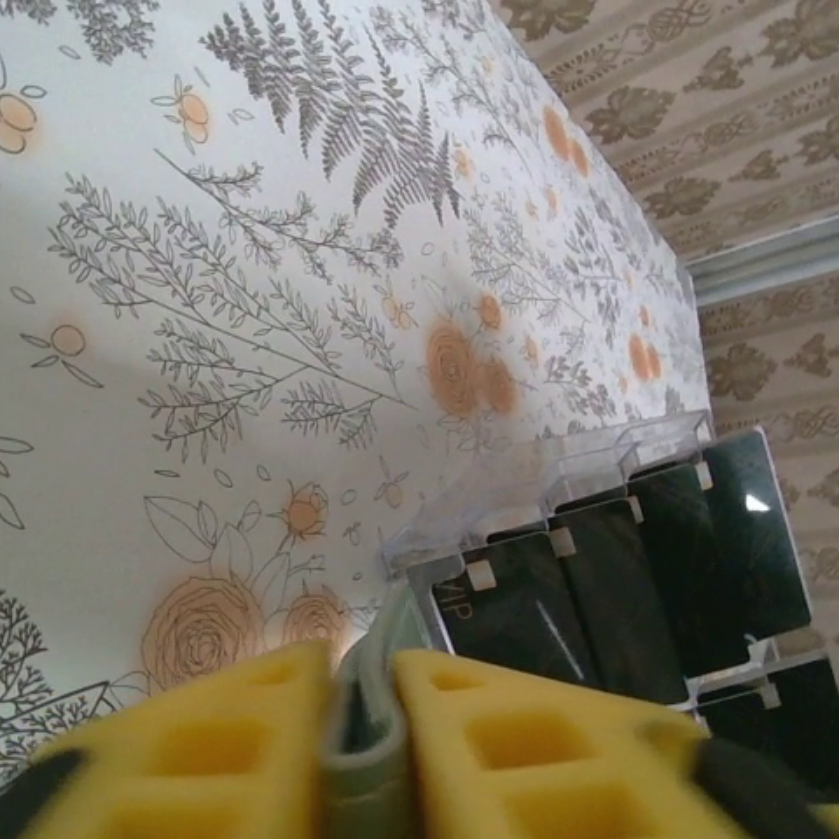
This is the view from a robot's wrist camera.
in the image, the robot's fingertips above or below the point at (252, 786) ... above
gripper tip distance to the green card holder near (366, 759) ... 26 mm
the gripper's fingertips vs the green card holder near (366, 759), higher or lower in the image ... higher
